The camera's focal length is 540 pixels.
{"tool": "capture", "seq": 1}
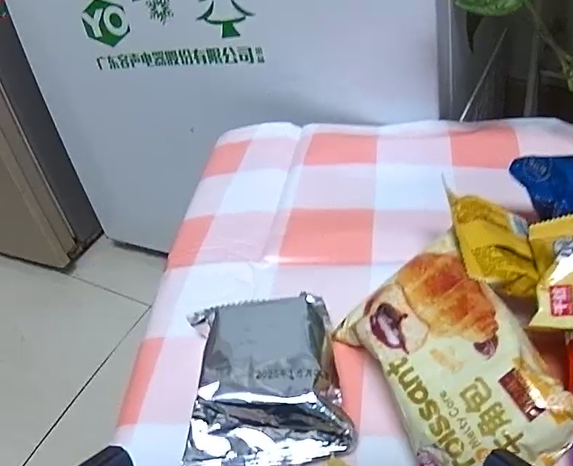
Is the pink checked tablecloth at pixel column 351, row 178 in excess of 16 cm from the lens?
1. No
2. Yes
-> 2
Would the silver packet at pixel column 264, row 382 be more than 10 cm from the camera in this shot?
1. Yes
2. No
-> 1
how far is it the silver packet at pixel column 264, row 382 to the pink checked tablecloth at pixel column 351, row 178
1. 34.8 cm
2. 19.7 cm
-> 2
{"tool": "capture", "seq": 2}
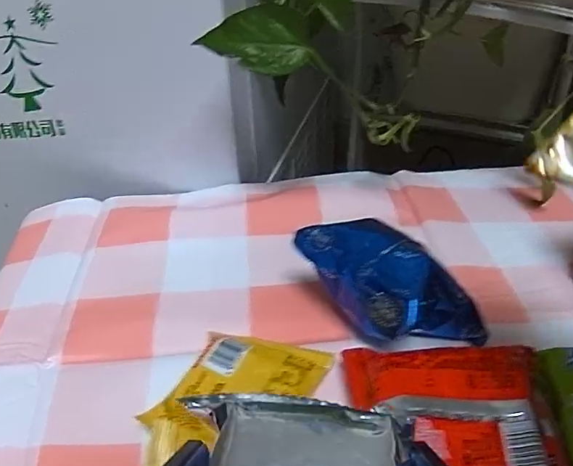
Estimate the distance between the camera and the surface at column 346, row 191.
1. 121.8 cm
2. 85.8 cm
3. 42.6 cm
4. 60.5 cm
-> 3
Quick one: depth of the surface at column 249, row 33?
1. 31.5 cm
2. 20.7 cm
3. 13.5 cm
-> 1
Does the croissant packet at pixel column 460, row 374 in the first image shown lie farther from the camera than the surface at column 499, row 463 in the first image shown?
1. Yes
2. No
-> 1
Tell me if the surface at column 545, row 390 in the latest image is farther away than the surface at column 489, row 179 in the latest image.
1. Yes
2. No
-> 2
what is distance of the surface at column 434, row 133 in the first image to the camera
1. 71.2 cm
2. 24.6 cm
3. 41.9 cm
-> 3
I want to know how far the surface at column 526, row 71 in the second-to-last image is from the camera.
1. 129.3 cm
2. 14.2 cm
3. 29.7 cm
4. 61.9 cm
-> 4
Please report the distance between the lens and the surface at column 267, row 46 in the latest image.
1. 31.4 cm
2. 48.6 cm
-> 1
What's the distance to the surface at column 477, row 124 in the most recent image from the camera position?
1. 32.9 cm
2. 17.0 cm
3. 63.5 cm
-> 3
